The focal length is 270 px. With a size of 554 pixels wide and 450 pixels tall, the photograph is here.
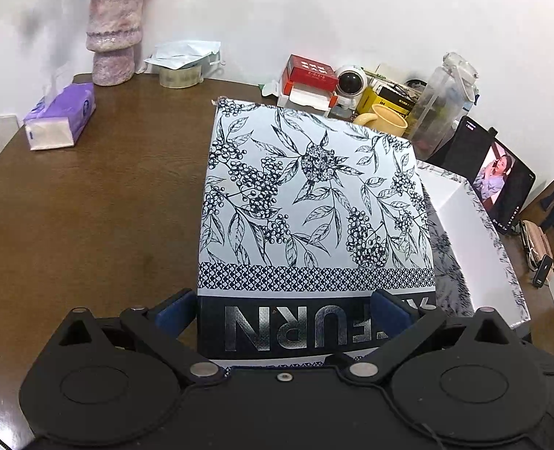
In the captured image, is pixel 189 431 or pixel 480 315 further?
pixel 480 315

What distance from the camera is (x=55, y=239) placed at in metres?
0.25

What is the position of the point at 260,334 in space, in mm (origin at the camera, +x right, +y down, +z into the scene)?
(-8, 53, 125)

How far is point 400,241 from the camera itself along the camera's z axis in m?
0.16

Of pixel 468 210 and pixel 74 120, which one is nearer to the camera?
pixel 74 120

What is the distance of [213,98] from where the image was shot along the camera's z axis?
51.2cm

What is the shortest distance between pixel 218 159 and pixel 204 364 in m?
0.11

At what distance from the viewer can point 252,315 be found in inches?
4.99

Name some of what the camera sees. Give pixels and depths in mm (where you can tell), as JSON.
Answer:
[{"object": "brown wooden tabletop", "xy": [95, 211], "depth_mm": 288}, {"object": "floral box lid", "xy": [313, 203], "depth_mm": 152}, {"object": "yellow mug", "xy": [385, 120], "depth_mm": 506}, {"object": "tissue pack", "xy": [60, 117]}, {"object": "water bottle", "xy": [447, 97]}]

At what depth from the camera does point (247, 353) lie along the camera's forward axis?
12.1 centimetres

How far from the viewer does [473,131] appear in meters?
0.46

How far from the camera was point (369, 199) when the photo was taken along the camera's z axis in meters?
0.17

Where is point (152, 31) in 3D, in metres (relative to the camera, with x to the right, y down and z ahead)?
(-0.293, -0.450, 0.466)

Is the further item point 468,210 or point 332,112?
point 332,112

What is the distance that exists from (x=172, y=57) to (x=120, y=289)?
1.648 feet

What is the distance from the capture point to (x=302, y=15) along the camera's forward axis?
0.47 metres

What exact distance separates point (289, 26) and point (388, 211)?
548 mm

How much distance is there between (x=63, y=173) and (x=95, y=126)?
12.2 cm
